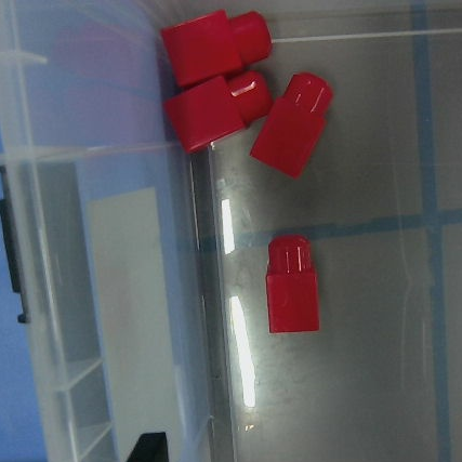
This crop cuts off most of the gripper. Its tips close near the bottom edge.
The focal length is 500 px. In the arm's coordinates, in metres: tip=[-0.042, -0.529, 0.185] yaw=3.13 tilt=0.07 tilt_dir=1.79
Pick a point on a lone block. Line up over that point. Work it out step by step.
Lone block: pixel (292, 285)
Spot straight below the gripper: (296, 313)
Offset right in the image ≈ -0.002 m
Offset up in the image ≈ 0.018 m
Image right, in the arm's axes = (cos(yaw), sin(yaw)) = (cos(3.13), sin(3.13)) = (-1.000, 0.012)
Image up, in the arm's axes = (-sin(yaw), cos(yaw)) = (-0.012, -1.000)
Move = offset right * image right + offset up * image up = -0.002 * (-1.000, 0.012) + 0.018 * (-0.012, -1.000) = (0.002, -0.018) m
Goal = tip + move = (-0.042, -0.529) + (0.002, -0.018) = (-0.040, -0.547) m
Length of the move = sqrt(0.002^2 + (-0.018)^2) = 0.018 m
Lined up before moving (within 0.02 m)? 0.018 < 0.02, so yes
